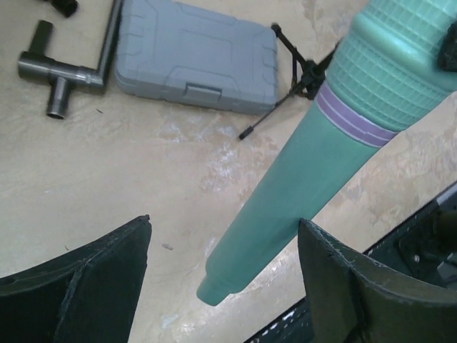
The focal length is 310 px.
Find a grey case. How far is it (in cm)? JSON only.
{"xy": [197, 55], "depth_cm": 36.5}
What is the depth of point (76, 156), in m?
0.336
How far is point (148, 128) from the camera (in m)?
0.372
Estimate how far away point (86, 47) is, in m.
0.367
